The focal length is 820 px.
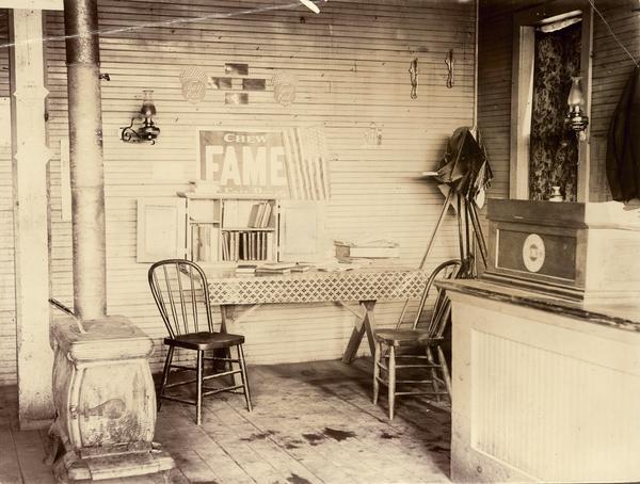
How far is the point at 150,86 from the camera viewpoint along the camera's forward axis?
688 centimetres

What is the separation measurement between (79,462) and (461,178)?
15.1 ft

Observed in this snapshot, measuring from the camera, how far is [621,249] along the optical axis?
11.2 ft

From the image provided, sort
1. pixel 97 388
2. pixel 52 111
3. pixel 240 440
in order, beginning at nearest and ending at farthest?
pixel 97 388 → pixel 240 440 → pixel 52 111

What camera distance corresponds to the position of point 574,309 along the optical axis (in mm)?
3322

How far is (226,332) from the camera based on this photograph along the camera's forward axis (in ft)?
21.1

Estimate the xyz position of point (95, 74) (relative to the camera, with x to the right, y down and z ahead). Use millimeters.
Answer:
(-1164, -871, 4270)

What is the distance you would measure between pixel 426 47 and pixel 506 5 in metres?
0.80

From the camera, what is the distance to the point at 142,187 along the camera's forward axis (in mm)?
6926

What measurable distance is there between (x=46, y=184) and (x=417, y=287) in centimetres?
313

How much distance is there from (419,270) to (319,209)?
1.10 meters

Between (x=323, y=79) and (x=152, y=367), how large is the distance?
9.69ft

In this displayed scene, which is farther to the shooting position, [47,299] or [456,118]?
[456,118]

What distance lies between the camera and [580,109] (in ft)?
21.2

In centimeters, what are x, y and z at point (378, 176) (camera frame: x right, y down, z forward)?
(54, -61, 764)

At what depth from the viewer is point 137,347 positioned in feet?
13.0

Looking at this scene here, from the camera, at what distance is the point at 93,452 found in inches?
152

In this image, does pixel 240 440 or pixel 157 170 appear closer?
pixel 240 440

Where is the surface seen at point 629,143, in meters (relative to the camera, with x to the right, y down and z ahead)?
(2.27, -0.72, 6.04)

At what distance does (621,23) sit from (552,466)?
4.00 metres

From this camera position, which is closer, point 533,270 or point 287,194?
point 533,270

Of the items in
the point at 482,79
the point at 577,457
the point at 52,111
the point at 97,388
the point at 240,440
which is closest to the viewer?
the point at 577,457

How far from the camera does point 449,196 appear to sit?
25.0ft
